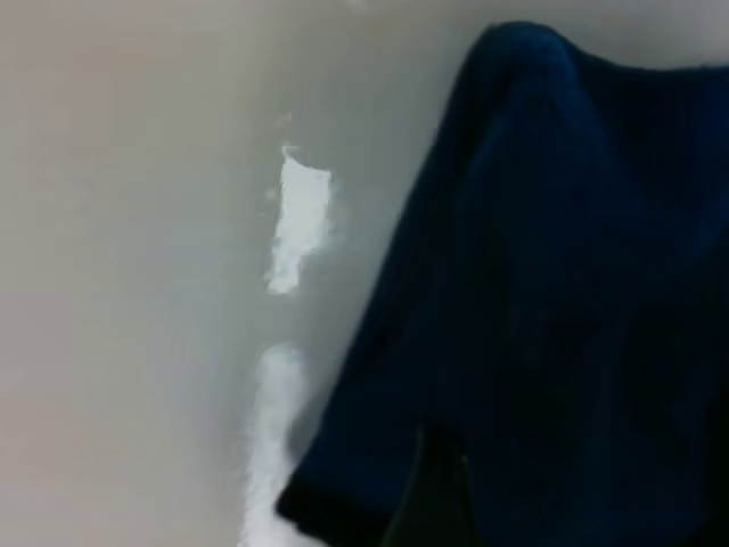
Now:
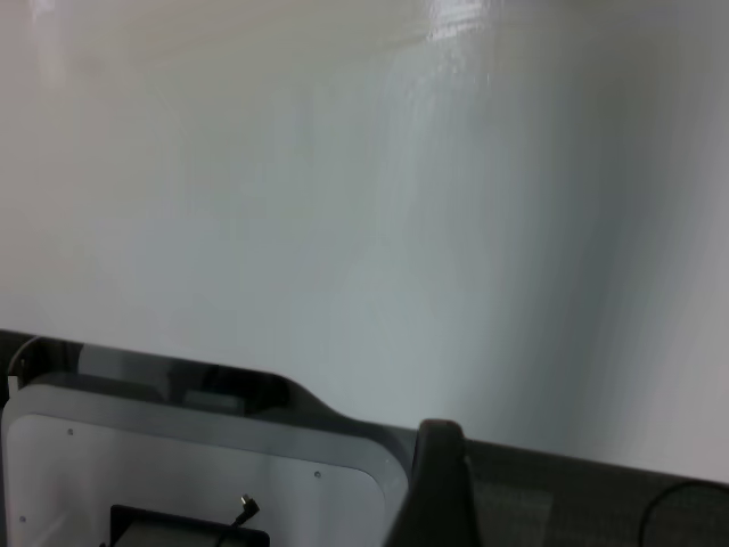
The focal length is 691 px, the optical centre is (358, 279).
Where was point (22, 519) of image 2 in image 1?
out of view
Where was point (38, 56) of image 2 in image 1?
out of view
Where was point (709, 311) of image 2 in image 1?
out of view
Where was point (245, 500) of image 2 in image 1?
out of view
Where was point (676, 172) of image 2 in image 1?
out of view
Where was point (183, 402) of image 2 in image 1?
out of view
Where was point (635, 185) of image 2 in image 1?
out of view
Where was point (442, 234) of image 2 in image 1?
out of view
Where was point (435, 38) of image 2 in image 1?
out of view
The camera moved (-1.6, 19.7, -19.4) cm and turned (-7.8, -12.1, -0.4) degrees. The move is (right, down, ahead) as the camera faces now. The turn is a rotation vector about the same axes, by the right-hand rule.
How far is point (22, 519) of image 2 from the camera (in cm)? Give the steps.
In image 1: out of view, so can't triangulate
Depth ~ 86.5 cm
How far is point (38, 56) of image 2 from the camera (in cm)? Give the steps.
In image 1: out of view, so can't triangulate
Depth ~ 40.9 cm
